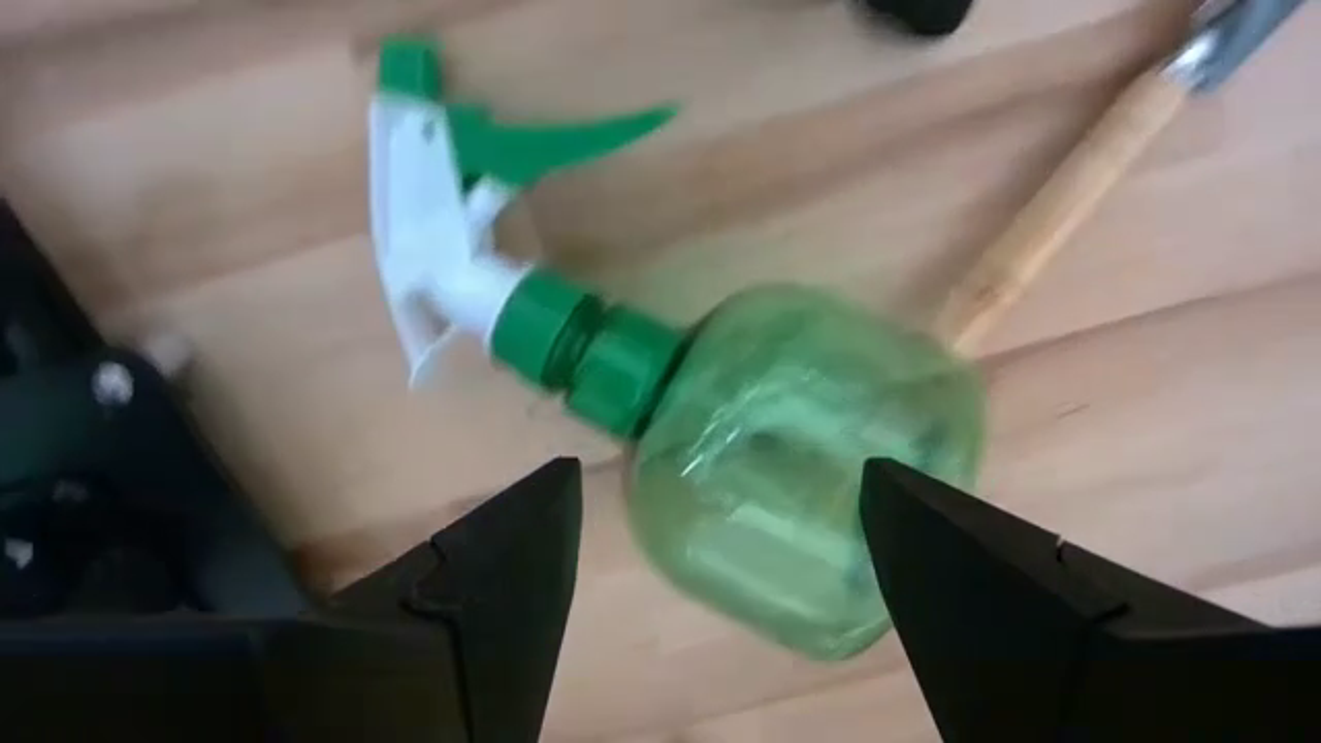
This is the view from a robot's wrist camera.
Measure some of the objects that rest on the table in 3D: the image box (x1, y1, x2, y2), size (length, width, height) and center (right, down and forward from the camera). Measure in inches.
wooden handle tool: [933, 68, 1191, 355], [3.6, 0.6, 0.9], [4.3, -1.8, 7.5] in

